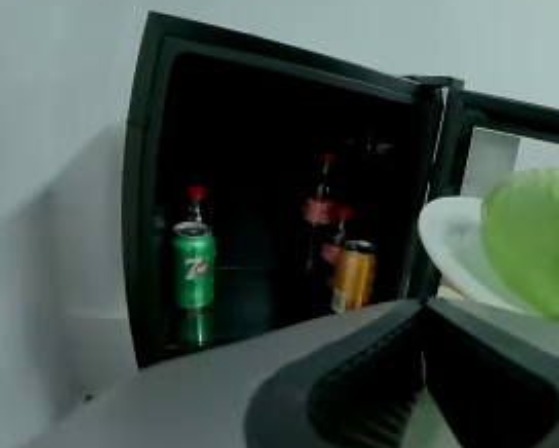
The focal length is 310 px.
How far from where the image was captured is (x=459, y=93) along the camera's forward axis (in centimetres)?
33.2

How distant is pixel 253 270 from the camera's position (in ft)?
2.11

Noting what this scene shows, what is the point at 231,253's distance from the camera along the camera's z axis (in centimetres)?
62.0

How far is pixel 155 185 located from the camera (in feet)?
1.22

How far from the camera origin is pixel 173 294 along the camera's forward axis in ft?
1.70

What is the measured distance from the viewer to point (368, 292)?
0.51 m

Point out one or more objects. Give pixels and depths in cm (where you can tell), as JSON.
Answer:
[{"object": "plate", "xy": [453, 229]}, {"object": "green can", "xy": [194, 266]}, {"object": "fridge", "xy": [268, 75]}, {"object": "orange can", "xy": [352, 274], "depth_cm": 49.6}]

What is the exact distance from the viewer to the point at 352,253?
48.9 centimetres

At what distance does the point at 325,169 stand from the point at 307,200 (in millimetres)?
73

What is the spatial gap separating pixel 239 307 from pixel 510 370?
1.816 ft

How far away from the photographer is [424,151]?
0.37m

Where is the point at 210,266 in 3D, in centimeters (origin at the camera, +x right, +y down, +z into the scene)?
(-10.6, 6.5, 51.9)

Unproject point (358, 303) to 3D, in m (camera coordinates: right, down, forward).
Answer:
(0.122, 0.133, 0.512)
